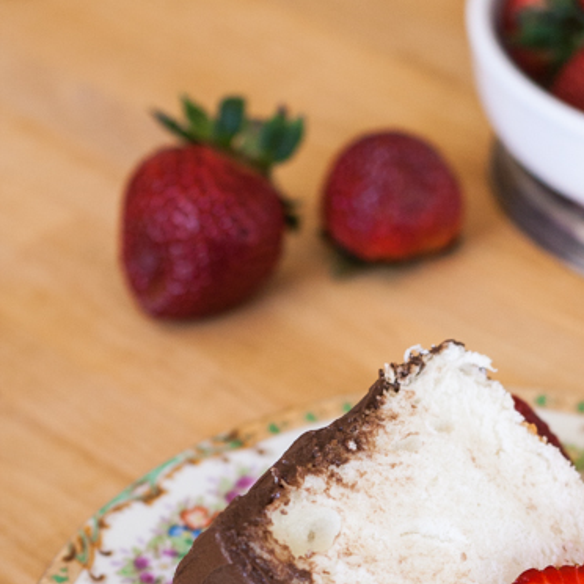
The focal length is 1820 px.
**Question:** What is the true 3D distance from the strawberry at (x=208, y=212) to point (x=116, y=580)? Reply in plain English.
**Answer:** The vector from the strawberry at (x=208, y=212) to point (x=116, y=580) has a length of 0.13 metres.

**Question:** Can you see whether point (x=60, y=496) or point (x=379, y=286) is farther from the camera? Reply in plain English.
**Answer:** In terms of distance to the camera, between point (x=60, y=496) and point (x=379, y=286) the larger belongs to point (x=379, y=286).

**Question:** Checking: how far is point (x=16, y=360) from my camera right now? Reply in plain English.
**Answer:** From where the picture was taken, point (x=16, y=360) is about 0.48 metres away.

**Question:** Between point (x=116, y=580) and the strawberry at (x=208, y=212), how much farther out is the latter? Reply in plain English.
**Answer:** The extra depth of the strawberry at (x=208, y=212) over point (x=116, y=580) is 0.09 metres.

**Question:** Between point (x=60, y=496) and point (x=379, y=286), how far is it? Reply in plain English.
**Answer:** As the crow flies, point (x=379, y=286) to point (x=60, y=496) is 0.12 metres.

